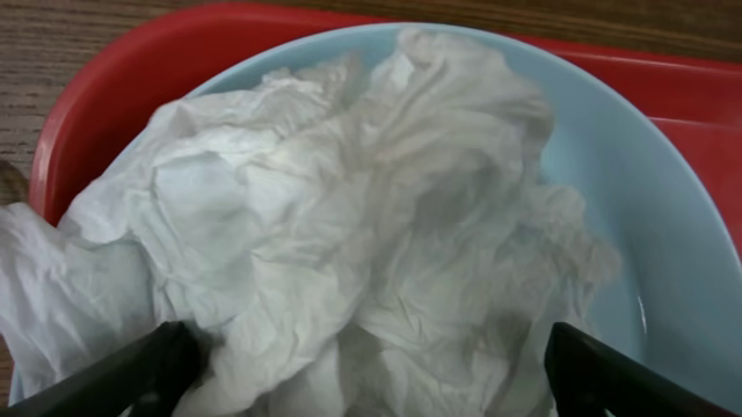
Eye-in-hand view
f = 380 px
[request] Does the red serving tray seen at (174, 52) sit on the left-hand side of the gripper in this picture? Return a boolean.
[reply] true
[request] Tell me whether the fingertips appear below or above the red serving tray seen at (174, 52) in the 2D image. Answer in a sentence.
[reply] In the 2D image, the fingertips are below the red serving tray seen at (174, 52).
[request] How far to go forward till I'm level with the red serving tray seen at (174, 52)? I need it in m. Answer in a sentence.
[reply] To be level with the red serving tray seen at (174, 52), the gripper must still advance 0.032 m.
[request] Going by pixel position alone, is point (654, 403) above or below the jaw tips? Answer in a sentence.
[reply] Point (654, 403) appears below the jaw tips in the shot.
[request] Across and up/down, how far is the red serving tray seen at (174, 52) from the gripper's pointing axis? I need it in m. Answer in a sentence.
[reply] In gripper coordinates, pointing the fingers straight at the red serving tray seen at (174, 52) calls for a shift of 0.049 m left and 0.066 m up.
